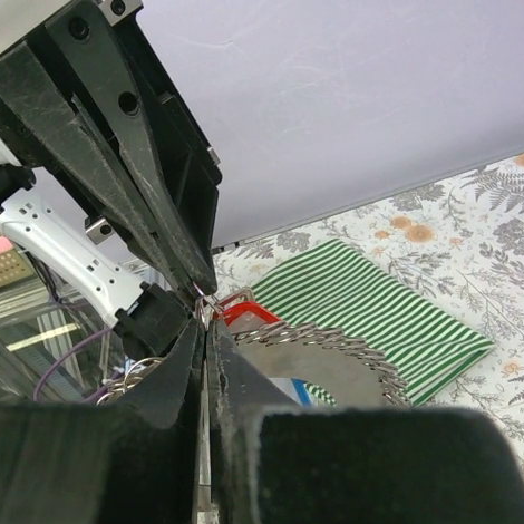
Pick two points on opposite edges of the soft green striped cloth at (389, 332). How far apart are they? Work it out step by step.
True span: about 27.8 cm
Edge pixels: (285, 262), (455, 376)
Apparent span = sqrt((455 - 285)^2 + (376 - 262)^2) = 205 px
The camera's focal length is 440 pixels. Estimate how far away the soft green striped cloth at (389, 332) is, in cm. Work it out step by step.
Depth = focal length * true span / apparent span = 440 * 27.8 / 205 = 59.7 cm
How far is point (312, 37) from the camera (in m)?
0.646
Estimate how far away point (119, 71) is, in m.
0.166
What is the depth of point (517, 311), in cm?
52.4
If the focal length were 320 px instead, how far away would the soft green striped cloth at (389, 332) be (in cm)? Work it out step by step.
Depth = focal length * true span / apparent span = 320 * 27.8 / 205 = 43.4 cm
